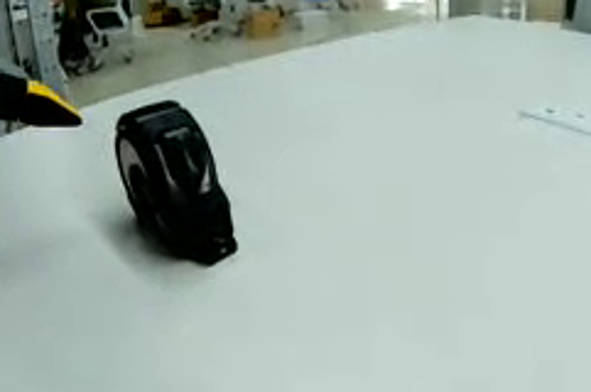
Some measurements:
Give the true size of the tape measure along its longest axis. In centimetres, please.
10.3
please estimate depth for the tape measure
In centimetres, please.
29.7
